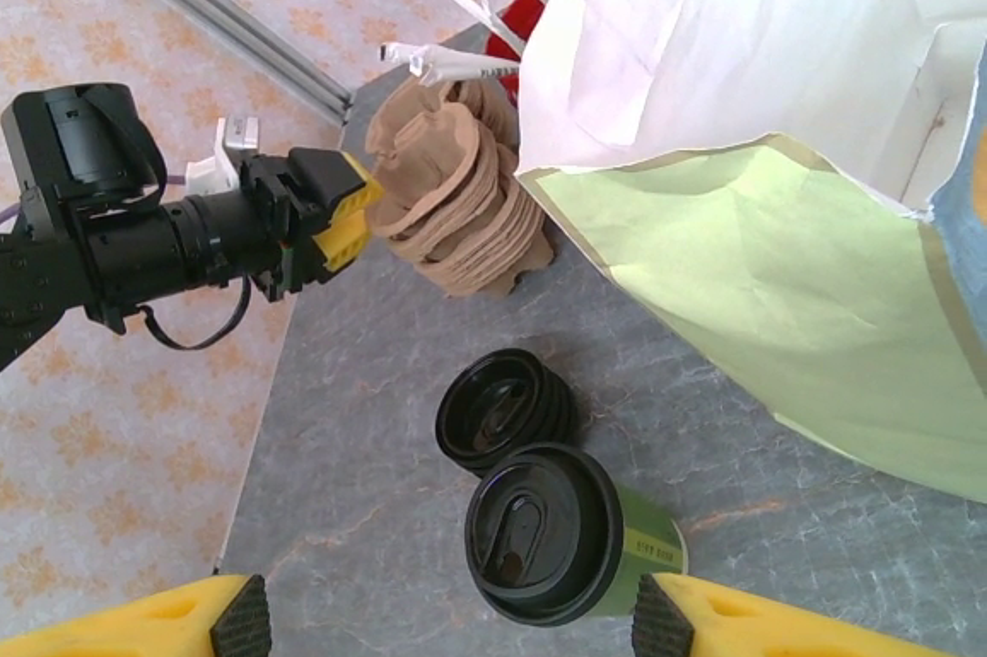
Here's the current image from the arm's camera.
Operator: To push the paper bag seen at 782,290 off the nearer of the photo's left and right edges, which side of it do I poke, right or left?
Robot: left
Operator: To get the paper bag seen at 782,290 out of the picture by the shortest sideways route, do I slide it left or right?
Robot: right
